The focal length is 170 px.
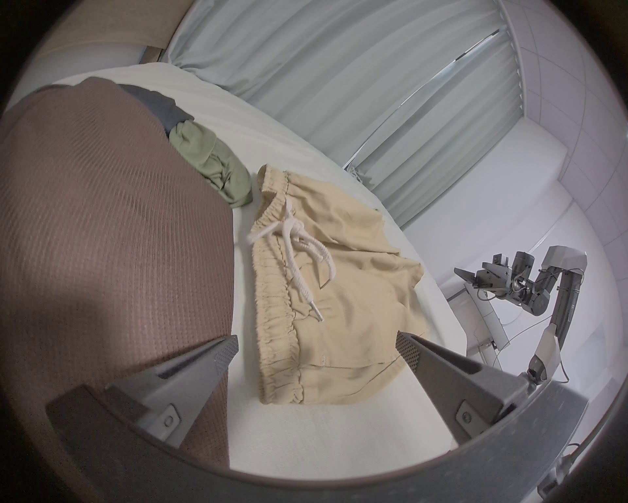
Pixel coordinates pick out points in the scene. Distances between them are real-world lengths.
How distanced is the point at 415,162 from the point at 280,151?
1542 millimetres

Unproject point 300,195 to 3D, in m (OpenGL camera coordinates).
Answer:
(-0.016, 0.066, -0.196)

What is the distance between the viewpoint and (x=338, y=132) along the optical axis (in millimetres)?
1046

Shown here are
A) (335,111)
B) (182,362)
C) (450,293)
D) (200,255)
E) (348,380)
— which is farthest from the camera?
(450,293)

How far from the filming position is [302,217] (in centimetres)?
17.9

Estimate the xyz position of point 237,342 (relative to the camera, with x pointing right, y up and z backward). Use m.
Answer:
(-0.048, -0.058, -0.094)

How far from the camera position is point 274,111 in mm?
845

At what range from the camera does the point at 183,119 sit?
0.141 meters

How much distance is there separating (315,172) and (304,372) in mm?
538

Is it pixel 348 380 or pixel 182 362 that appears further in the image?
pixel 348 380

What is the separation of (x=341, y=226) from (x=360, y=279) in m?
0.092

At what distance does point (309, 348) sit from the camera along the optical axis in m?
0.120

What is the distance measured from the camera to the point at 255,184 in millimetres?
240

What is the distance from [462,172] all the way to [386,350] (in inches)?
95.28

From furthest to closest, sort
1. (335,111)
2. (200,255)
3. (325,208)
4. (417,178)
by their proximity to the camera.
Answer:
1. (417,178)
2. (335,111)
3. (325,208)
4. (200,255)

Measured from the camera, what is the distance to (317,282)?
183 mm

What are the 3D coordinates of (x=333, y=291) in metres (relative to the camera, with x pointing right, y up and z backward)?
(0.025, -0.049, -0.205)

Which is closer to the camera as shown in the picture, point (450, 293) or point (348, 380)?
point (348, 380)

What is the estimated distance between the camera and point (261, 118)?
0.620 m

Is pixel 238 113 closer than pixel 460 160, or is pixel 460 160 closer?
pixel 238 113

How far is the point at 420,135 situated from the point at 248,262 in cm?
167.8

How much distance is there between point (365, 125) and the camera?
102.7 centimetres

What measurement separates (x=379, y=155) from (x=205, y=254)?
1.526 metres
